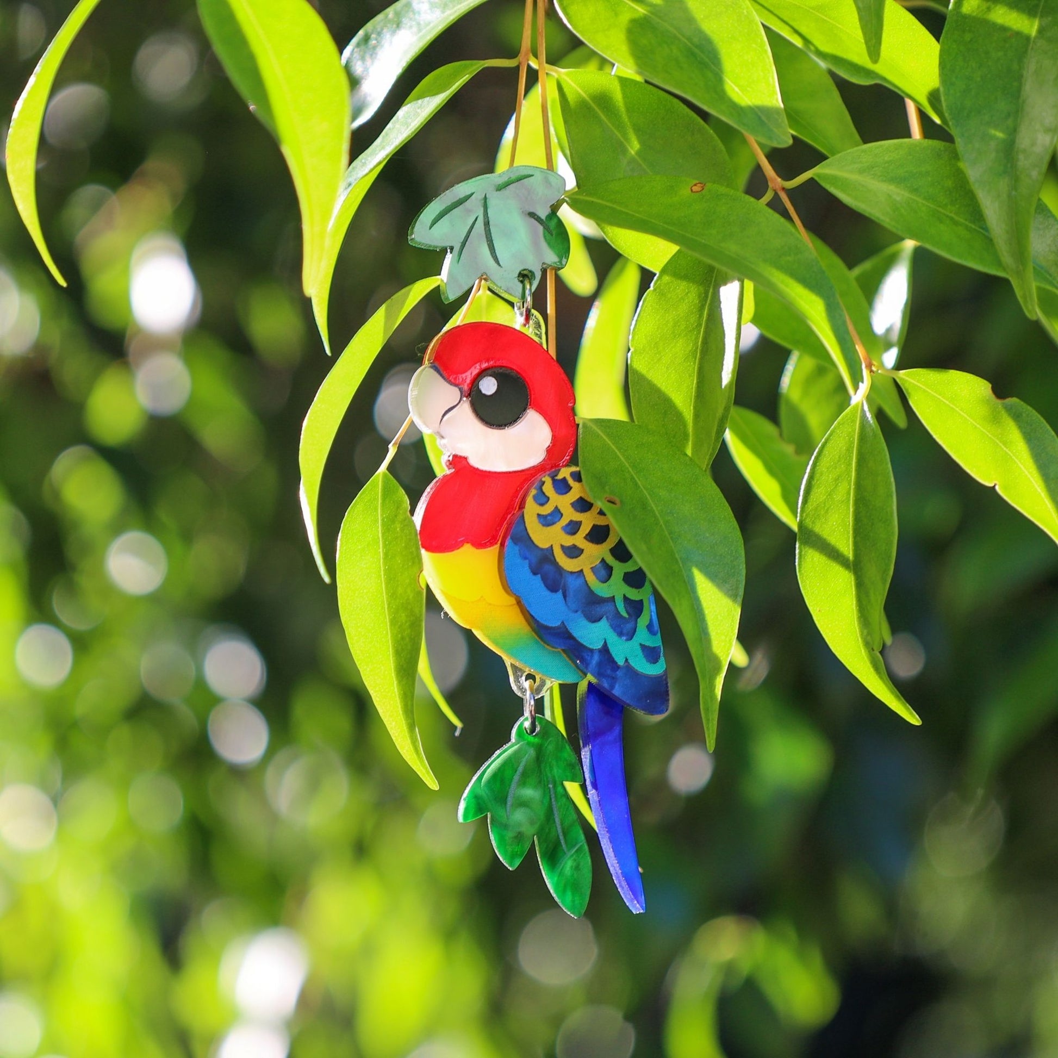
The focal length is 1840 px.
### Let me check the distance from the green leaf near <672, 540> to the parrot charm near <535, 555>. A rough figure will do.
0.02 meters

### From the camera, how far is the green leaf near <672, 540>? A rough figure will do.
0.18 meters

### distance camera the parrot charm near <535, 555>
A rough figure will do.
0.20 meters

